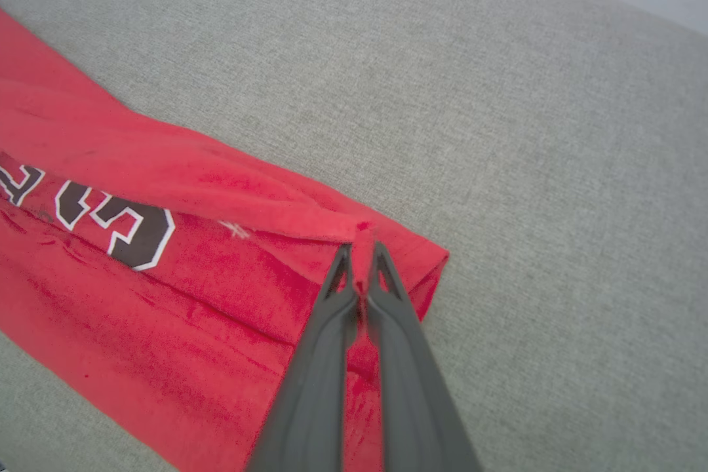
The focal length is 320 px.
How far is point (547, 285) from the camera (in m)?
0.165
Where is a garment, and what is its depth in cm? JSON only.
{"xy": [139, 246], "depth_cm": 17.3}
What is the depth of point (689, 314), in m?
0.159
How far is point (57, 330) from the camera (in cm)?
16.2
